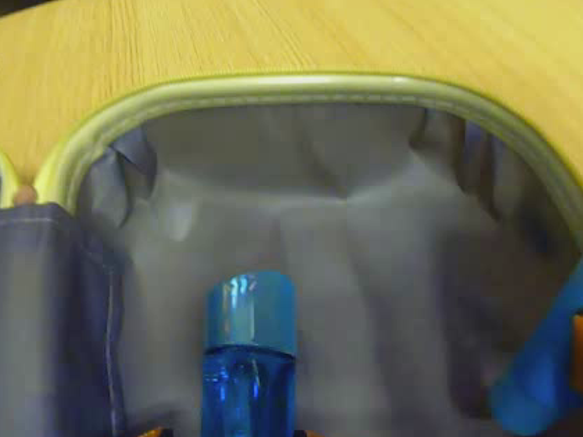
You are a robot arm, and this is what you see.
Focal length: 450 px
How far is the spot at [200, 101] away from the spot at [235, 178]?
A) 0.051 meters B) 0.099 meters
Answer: A
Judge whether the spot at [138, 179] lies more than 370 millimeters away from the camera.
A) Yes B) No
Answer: B
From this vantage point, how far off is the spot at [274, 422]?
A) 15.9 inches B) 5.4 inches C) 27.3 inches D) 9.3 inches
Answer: B
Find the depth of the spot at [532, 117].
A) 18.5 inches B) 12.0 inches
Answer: B
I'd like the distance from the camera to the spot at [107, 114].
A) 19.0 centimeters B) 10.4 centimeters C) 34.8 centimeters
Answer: A
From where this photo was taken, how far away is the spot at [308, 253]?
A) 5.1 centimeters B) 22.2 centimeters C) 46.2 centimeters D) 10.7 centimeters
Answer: B
